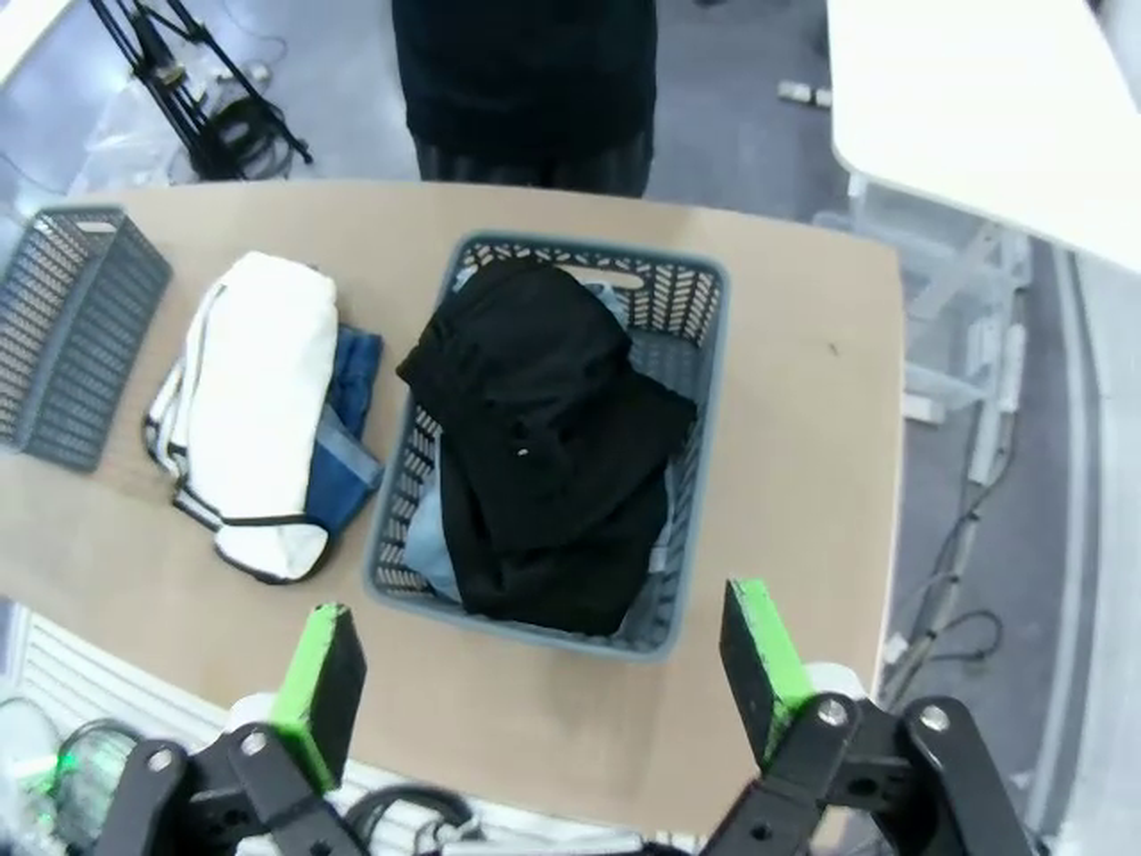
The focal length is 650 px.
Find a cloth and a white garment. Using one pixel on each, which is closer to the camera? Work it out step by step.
Cloth: at (560, 437), depth ≈ 42.1 cm
White garment: at (236, 411), depth ≈ 54.1 cm
Depths: 42.1 < 54.1
Closer: cloth
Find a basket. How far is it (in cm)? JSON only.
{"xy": [49, 320], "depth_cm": 67.2}
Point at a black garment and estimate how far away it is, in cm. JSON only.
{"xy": [619, 170], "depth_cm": 86.7}
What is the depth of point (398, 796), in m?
0.617
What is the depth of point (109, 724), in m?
0.657
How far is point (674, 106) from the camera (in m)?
1.801
